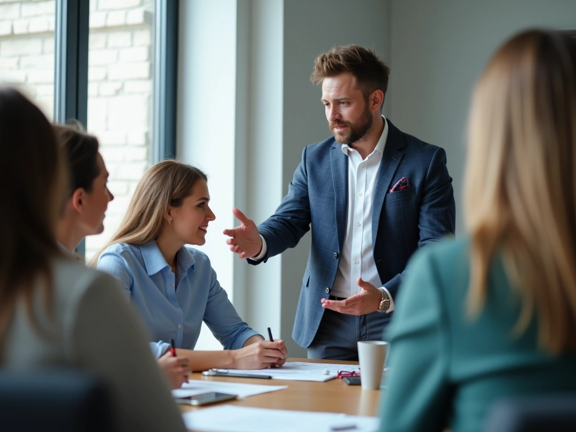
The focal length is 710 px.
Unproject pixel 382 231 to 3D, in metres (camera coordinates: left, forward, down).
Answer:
(-0.38, 2.87, 0.06)

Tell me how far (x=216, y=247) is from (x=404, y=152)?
129 cm

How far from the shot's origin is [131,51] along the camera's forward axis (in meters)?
3.67

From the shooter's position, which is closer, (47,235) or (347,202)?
(47,235)

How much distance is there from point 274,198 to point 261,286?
1.60ft

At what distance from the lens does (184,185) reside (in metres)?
2.61

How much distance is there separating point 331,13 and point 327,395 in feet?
9.79

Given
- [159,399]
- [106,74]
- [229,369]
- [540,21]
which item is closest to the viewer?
[159,399]

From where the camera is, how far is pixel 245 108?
3850mm

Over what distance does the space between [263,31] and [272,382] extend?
2.39 m

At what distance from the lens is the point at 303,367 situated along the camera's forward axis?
7.44 feet

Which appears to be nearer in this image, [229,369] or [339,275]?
[229,369]

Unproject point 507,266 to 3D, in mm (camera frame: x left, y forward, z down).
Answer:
(-272, 875, 63)

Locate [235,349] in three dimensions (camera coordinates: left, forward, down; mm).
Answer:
(192, 2583, 487)

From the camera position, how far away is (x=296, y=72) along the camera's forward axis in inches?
153

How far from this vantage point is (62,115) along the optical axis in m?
3.14

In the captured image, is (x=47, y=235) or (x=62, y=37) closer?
(x=47, y=235)

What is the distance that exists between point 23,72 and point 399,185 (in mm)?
1672

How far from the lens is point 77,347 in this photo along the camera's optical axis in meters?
0.97

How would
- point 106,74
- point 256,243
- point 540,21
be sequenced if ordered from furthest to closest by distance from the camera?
point 540,21 > point 106,74 > point 256,243

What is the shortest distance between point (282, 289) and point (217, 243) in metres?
0.43

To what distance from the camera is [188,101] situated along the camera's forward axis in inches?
154

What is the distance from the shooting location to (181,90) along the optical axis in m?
3.94
